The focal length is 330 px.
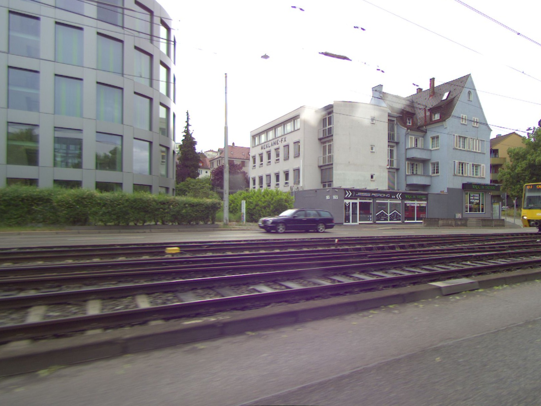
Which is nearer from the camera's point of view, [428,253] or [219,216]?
[428,253]

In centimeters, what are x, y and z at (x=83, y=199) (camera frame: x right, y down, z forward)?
(-959, -17, 1763)

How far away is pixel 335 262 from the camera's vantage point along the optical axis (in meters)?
8.37

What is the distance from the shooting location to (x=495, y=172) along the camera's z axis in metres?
59.5

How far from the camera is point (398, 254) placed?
921cm

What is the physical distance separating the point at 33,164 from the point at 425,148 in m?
38.6

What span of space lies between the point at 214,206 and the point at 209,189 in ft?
153

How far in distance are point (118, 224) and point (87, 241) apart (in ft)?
18.5

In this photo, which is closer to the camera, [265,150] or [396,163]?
[396,163]

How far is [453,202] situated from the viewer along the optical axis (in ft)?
127

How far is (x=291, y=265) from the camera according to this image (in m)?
7.90

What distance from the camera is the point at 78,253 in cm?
961

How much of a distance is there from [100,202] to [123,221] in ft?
4.78

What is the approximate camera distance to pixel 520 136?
183 ft

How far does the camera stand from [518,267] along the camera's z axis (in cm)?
826

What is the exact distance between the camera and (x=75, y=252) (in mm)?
9550

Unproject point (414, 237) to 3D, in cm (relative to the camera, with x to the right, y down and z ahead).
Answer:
(691, 160, 1563)

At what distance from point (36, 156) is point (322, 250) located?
21.6 meters

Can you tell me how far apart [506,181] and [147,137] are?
187 ft

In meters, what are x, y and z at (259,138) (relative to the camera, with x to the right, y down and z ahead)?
(-1.50, -8.94, 48.20)

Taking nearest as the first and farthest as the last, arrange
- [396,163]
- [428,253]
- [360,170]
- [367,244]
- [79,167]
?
[428,253] < [367,244] < [79,167] < [360,170] < [396,163]

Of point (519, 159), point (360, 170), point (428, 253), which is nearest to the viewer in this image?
point (428, 253)

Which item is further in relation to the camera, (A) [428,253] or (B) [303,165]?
(B) [303,165]
